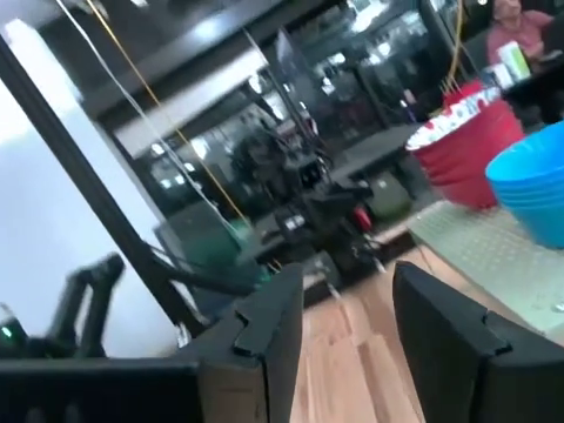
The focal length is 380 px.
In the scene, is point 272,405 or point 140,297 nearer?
point 272,405

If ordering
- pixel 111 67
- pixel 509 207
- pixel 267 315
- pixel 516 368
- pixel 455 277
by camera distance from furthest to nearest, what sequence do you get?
pixel 111 67 → pixel 455 277 → pixel 509 207 → pixel 267 315 → pixel 516 368

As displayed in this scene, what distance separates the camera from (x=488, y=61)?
92.12 inches

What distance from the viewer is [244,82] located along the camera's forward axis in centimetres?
366.4

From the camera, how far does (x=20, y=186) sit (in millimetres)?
2994

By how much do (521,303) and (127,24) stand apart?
13.217 feet

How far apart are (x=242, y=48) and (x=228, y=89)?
40.2cm

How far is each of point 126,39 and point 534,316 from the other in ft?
13.16

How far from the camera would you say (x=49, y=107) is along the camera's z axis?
709 millimetres

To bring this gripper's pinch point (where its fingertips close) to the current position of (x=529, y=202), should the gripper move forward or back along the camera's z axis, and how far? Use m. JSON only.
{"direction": "forward", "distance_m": 0.158}

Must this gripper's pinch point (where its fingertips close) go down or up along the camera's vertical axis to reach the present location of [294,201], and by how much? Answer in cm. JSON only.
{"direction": "up", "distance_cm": 3.4}

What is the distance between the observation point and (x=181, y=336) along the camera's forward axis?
2.682 ft

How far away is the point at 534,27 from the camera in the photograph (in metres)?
2.40

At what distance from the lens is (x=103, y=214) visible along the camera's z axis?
74.8 centimetres

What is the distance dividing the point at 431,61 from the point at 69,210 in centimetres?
336.6

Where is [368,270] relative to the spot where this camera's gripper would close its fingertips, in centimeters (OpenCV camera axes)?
(16.4, 10.7, 68.3)

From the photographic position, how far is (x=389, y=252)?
0.81 m

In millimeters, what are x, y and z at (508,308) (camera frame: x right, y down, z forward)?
(165, 71, 262)

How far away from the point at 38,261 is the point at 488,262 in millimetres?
3376

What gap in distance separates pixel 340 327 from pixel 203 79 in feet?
11.23

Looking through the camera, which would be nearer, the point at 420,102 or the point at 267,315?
the point at 267,315

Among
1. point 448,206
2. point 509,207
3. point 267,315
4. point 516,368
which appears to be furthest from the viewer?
point 448,206

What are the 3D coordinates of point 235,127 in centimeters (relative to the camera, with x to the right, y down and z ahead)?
(-43.7, -81.3, 373.0)

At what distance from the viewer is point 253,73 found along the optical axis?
3650mm

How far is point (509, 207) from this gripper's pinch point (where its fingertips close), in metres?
0.24

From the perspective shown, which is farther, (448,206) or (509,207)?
(448,206)

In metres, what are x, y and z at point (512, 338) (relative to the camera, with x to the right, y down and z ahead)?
(0.038, 0.021, 0.059)
